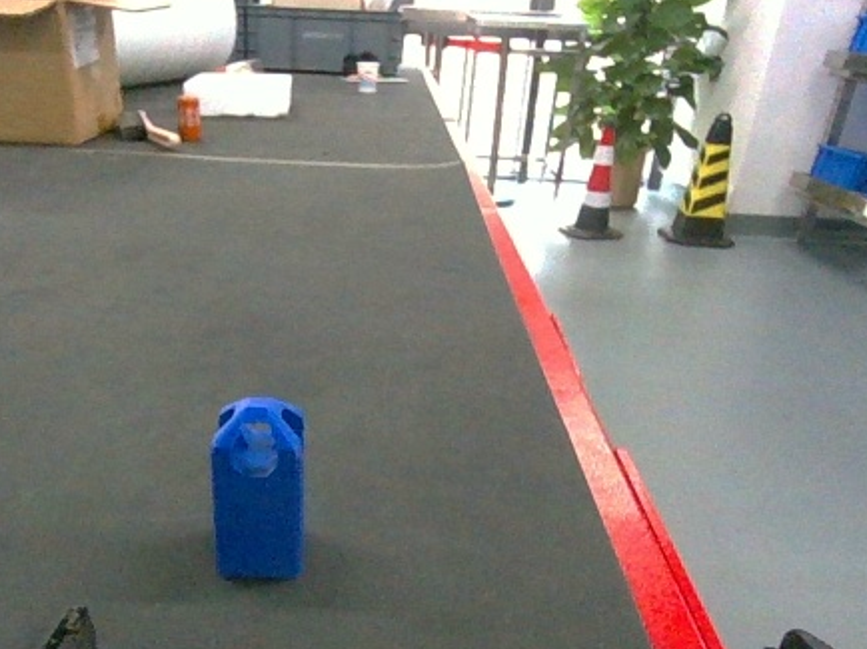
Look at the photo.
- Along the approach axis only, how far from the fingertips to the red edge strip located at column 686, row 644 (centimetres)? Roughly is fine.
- Approximately 21 cm.
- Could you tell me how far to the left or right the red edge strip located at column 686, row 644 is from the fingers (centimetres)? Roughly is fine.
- Right 16 cm.
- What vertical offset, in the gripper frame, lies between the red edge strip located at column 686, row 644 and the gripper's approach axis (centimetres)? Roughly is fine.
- Down 22 cm.
